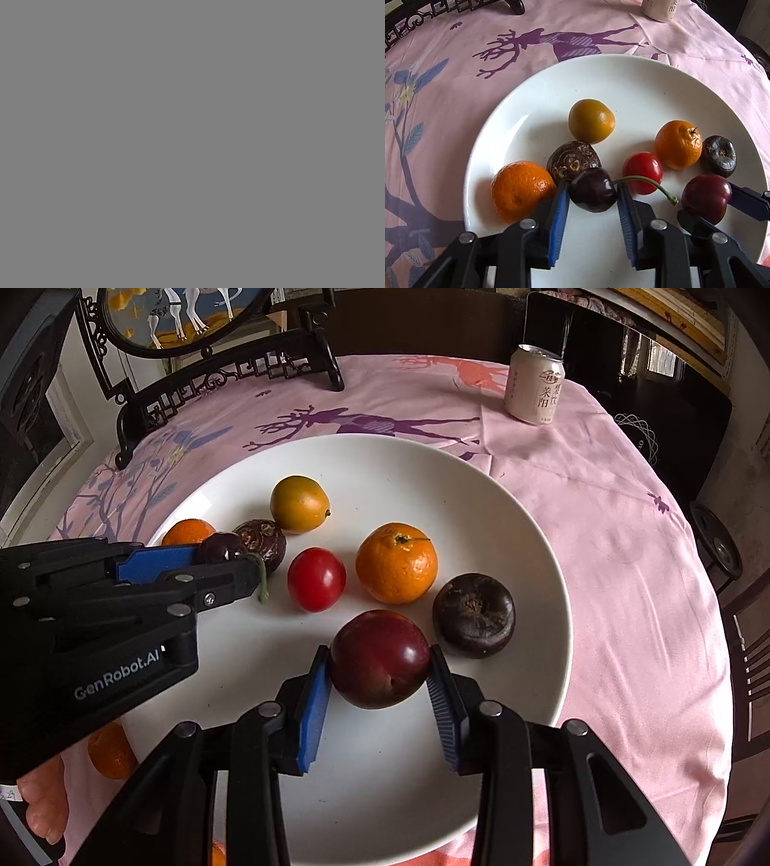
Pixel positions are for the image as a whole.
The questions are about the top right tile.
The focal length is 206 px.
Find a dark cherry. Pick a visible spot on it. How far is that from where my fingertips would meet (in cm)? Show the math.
Where the fingertips would meet: at (591, 187), depth ≈ 13.1 cm
Dark cherry: at (593, 194), depth ≈ 10.9 cm
Ahead = object depth − fingertip depth = 10.9 − 13.1 = -2.2 cm
Right of the fingertips ≈ 0.1 cm
Down from the fingertips ≈ -0.2 cm
Distance = √(ahead² + right² + down²) = √((-2.2)² + 0.1² + (-0.2)²) = 2.2 cm
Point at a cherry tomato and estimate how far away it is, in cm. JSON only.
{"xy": [642, 172], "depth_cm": 13.9}
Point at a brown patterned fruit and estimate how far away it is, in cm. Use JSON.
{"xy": [573, 160], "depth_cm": 14.2}
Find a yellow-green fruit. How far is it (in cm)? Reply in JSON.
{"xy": [591, 121], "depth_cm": 15.0}
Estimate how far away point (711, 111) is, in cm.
18.7
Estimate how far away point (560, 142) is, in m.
0.171
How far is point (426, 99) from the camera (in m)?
0.186
